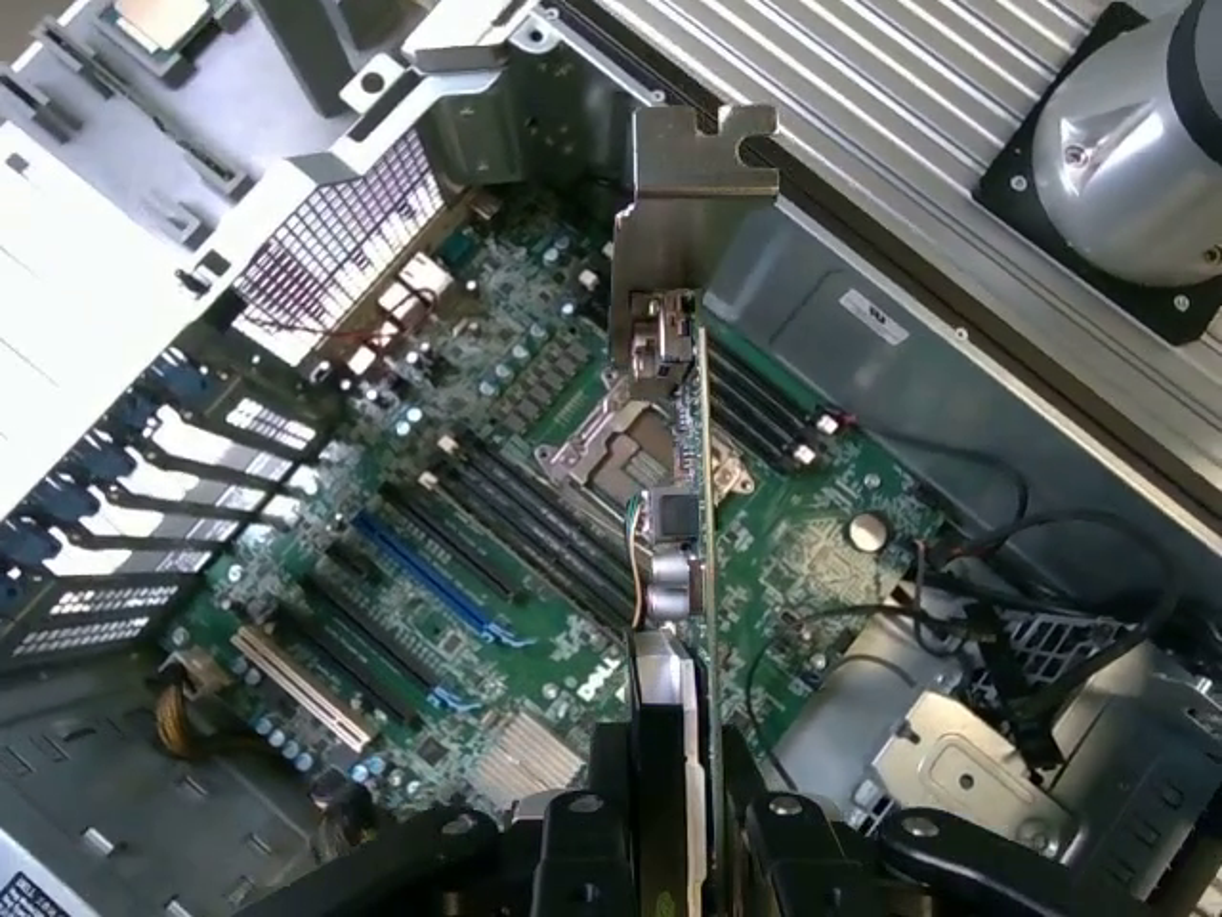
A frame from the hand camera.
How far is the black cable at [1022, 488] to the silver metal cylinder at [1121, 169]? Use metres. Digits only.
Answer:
0.21
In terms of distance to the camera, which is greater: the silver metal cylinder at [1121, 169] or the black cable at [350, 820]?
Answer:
silver metal cylinder
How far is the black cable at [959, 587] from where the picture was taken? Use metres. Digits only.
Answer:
0.41
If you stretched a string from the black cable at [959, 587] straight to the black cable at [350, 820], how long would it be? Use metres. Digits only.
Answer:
0.32
